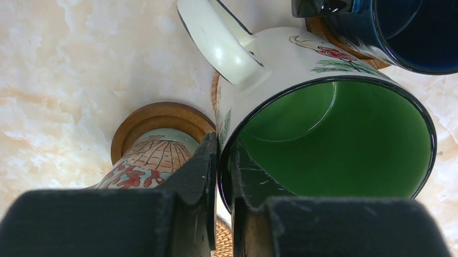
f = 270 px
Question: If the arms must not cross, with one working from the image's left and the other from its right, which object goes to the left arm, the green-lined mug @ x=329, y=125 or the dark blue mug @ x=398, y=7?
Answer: the green-lined mug

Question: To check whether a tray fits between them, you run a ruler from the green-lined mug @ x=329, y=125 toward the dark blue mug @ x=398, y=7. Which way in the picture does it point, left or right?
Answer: right

